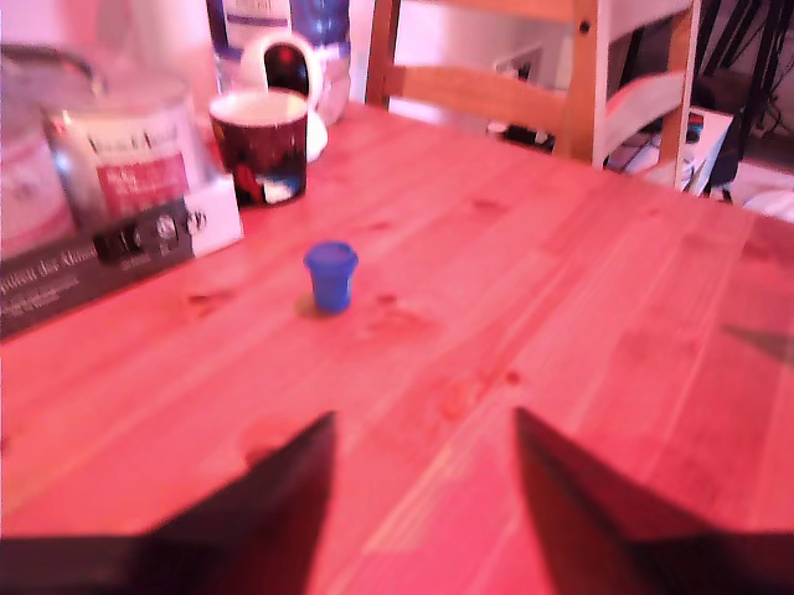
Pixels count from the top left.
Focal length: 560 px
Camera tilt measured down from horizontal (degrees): 36 deg
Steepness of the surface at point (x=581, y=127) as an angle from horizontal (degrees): 85 deg
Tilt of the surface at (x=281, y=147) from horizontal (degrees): 86 deg
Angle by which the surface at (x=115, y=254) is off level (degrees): 89 deg
